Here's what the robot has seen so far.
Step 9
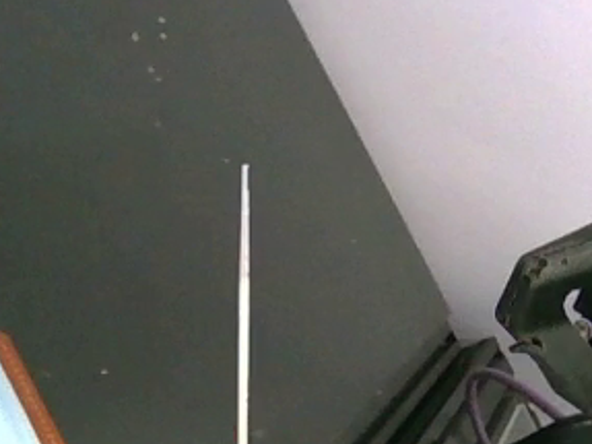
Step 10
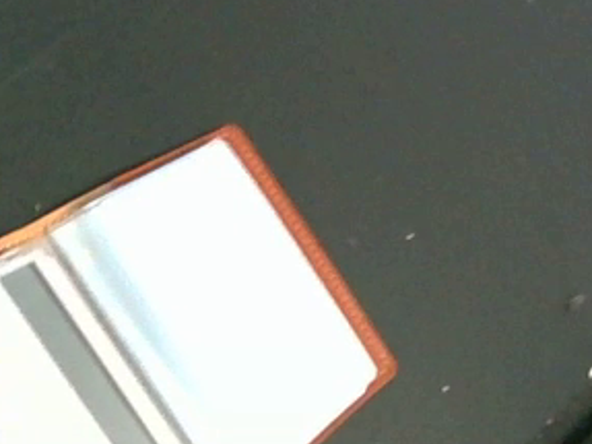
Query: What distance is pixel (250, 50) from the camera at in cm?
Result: about 31.1 cm
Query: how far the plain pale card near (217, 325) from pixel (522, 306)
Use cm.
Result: about 15.7 cm
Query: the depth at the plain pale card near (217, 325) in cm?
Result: about 24.1 cm
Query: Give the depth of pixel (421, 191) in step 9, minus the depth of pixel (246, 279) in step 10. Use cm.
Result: 48.3 cm
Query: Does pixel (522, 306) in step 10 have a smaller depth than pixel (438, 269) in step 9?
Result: yes
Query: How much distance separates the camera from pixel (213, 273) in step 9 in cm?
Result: about 41.6 cm
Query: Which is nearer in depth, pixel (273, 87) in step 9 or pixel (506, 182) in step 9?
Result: pixel (273, 87) in step 9
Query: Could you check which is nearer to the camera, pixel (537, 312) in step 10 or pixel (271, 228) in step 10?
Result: pixel (271, 228) in step 10
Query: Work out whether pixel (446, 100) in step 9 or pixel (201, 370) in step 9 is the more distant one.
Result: pixel (446, 100) in step 9
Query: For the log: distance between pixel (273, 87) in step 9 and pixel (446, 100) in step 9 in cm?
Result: about 19.8 cm
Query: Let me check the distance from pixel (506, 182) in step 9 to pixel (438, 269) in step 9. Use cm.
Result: about 9.6 cm
